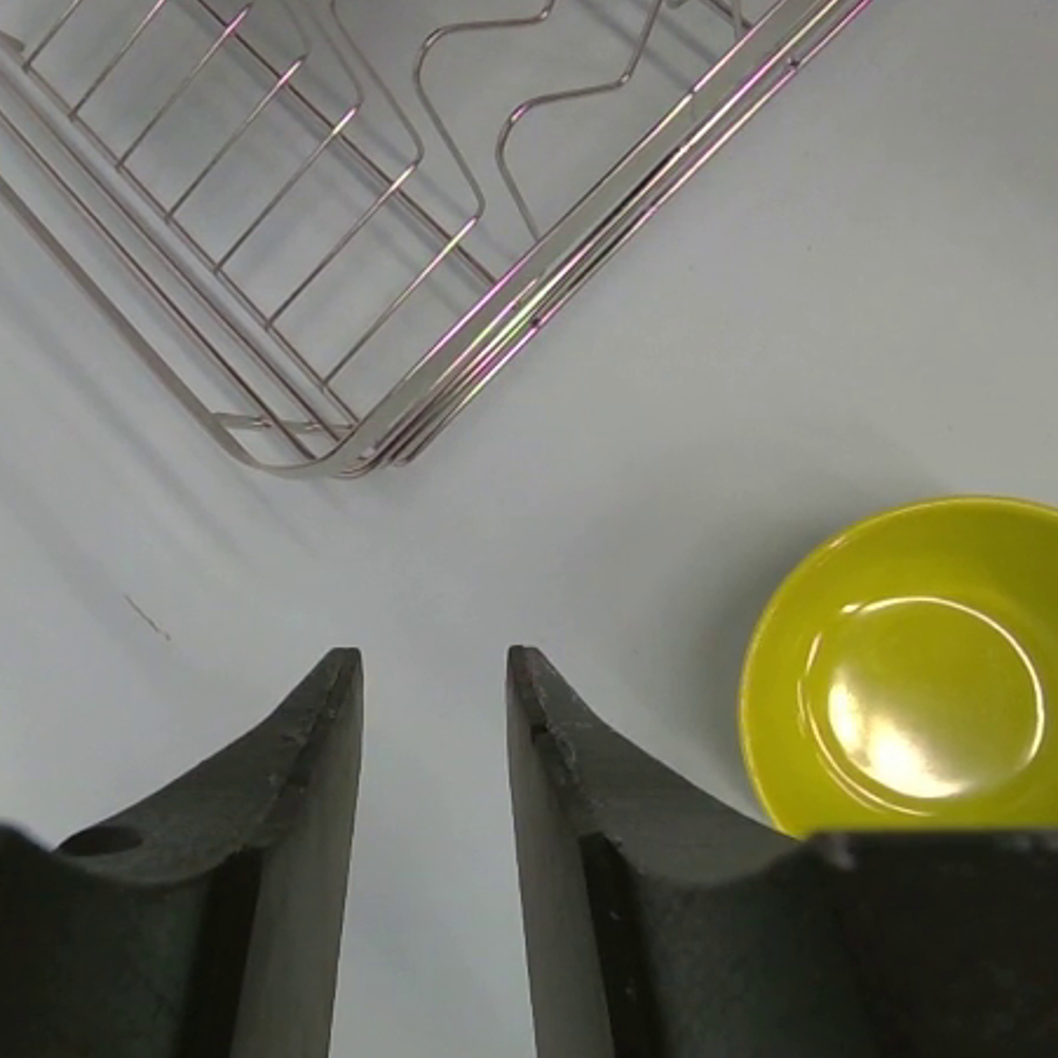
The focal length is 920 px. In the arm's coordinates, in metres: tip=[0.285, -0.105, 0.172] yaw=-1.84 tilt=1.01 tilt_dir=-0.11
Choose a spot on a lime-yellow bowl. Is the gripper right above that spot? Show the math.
Lime-yellow bowl: pixel (967, 665)
Where the gripper would land: (551, 643)
Offset right in the image ≈ 0.122 m
Offset up in the image ≈ -0.009 m
Image right, in the arm's axes = (cos(yaw), sin(yaw)) = (cos(-1.84), sin(-1.84)) = (-0.266, -0.964)
Image up, in the arm's axes = (-sin(yaw), cos(yaw)) = (0.964, -0.266)
Move = offset right · image right + offset up · image up = 0.122 · (-0.266, -0.964) + (-0.009) · (0.964, -0.266) = (-0.041, -0.115) m
Goal = tip + move = (0.285, -0.105) + (-0.041, -0.115) = (0.244, -0.220) m
Length of the move = √((-0.041)² + (-0.115)²) = 0.122 m
Lined up (within 0.02 m)? 0.122 ≥ 0.02, so no
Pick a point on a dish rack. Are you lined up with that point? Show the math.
Dish rack: pixel (327, 200)
Where the gripper would land: (551, 643)
Offset right in the image ≈ -0.076 m
Offset up in the image ≈ 0.158 m
Image right, in the arm's axes = (cos(yaw), sin(yaw)) = (cos(-1.84), sin(-1.84)) = (-0.266, -0.964)
Image up, in the arm's axes = (-sin(yaw), cos(yaw)) = (0.964, -0.266)
Move = offset right · image right + offset up · image up = -0.076 · (-0.266, -0.964) + 0.158 · (0.964, -0.266) = (0.173, 0.031) m
Goal = tip + move = (0.285, -0.105) + (0.173, 0.031) = (0.458, -0.074) m
Length of the move = √(0.173² + 0.031²) = 0.176 m
Lined up (within 0.02 m)? 0.176 ≥ 0.02, so no
